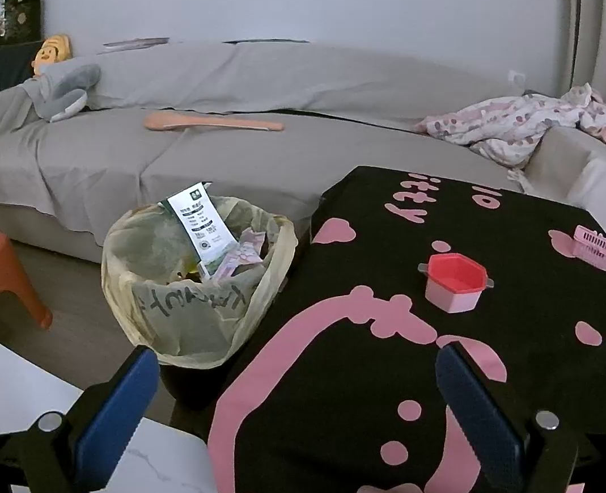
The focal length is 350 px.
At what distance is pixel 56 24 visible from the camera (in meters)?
1.360

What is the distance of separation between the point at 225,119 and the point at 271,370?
917mm

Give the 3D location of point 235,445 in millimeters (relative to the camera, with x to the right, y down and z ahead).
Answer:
(-47, 141, 215)

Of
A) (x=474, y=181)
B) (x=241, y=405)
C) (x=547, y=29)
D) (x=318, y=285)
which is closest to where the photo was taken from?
(x=241, y=405)

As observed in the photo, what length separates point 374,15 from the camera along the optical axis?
1.185m

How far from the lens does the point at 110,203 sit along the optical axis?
0.846 m

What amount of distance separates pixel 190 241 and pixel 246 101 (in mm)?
982

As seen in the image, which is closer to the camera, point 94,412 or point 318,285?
point 94,412

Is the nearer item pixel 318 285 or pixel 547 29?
pixel 318 285

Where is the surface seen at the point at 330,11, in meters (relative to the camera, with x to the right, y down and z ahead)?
(0.120, -0.980, 1.209)

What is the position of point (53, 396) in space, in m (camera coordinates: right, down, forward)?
(-0.287, 0.171, 0.297)

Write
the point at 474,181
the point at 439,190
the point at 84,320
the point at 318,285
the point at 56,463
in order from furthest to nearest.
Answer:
the point at 84,320, the point at 474,181, the point at 439,190, the point at 318,285, the point at 56,463

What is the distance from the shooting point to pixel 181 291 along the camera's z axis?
323mm

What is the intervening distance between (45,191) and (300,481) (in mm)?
1098

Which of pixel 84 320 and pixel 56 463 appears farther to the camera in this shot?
pixel 84 320

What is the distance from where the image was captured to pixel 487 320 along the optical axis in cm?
32.0

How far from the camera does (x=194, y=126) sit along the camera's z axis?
1028mm

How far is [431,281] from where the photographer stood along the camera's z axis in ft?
1.111

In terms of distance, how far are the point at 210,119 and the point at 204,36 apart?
68.3cm

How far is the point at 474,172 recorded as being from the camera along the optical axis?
0.846m

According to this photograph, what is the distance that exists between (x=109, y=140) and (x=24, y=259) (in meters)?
0.665

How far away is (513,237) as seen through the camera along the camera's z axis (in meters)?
0.466

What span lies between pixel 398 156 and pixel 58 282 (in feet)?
3.866
